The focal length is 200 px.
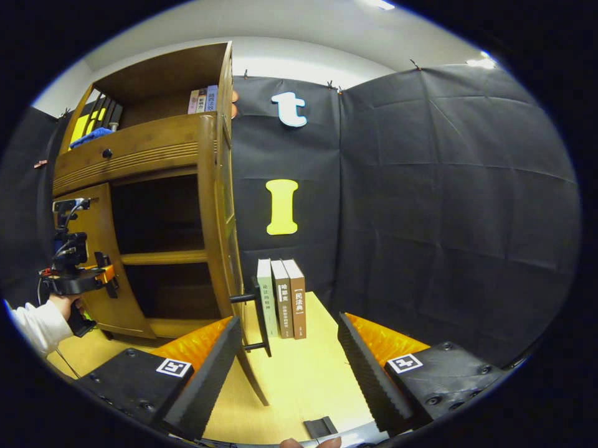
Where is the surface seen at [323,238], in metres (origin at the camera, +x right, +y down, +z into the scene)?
(0.146, 0.093, 1.167)

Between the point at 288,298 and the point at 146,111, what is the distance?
1099 millimetres

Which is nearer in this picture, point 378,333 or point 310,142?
point 378,333

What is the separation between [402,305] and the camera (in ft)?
2.662

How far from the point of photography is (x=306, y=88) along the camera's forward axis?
1014 millimetres

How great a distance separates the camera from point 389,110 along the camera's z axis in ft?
2.591

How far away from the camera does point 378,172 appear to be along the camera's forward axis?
3.040ft

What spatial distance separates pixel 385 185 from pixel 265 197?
2.017 feet

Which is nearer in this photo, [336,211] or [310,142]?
[310,142]

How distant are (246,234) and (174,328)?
634mm

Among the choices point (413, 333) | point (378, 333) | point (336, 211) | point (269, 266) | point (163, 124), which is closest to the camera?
point (378, 333)

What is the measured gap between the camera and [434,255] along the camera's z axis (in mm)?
690

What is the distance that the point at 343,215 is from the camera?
1157 millimetres

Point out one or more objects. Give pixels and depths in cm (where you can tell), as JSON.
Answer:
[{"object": "white sleeve", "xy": [35, 323]}, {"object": "pale floor", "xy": [303, 380]}, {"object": "cabinet", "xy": [135, 155], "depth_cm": 32.3}]

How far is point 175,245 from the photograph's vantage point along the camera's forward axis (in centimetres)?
55.2

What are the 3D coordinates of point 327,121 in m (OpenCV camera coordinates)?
(0.190, -0.725, 1.082)

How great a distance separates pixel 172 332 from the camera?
0.452 metres

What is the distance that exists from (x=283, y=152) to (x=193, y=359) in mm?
1074
